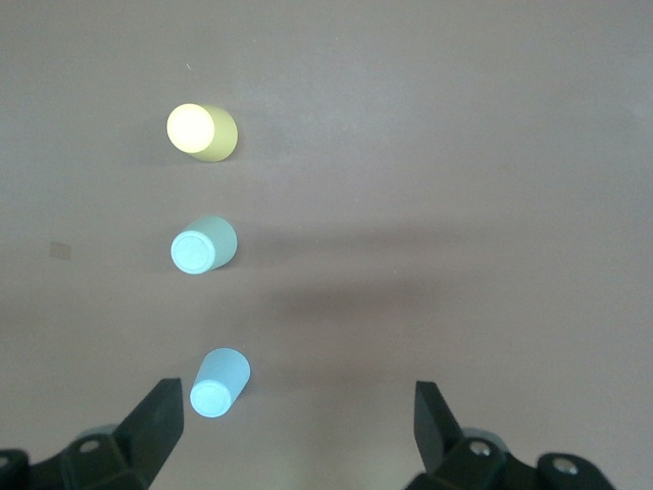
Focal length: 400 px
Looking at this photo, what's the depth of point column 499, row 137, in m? 0.546 m.
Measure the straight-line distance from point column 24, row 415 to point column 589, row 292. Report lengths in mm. 900 mm.
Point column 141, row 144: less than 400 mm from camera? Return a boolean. False
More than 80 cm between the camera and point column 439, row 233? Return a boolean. False
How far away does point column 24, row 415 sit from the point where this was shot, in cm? 62.6 cm.
